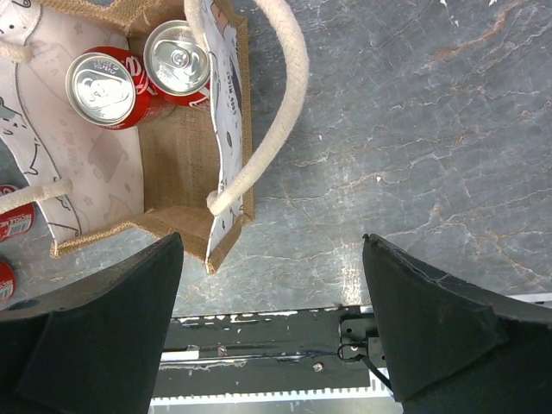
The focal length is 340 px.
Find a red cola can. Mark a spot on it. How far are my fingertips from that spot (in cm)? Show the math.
Where the fingertips would meet: at (271, 246), depth: about 14.9 cm
Red cola can: at (112, 92), depth: about 25.9 cm
Ahead = object depth - fingertip depth = 25.9 - 14.9 = 11.0 cm
Right of the fingertips: about -12.5 cm
Down from the fingertips: about -10.6 cm
Straight-line distance = sqrt(ahead^2 + right^2 + down^2) = sqrt(11.0^2 + (-12.5)^2 + (-10.6)^2) = 19.7 cm
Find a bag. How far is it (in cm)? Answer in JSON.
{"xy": [191, 166], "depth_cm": 38.2}
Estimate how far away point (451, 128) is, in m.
0.358
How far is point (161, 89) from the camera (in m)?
0.255
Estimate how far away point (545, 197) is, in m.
0.366
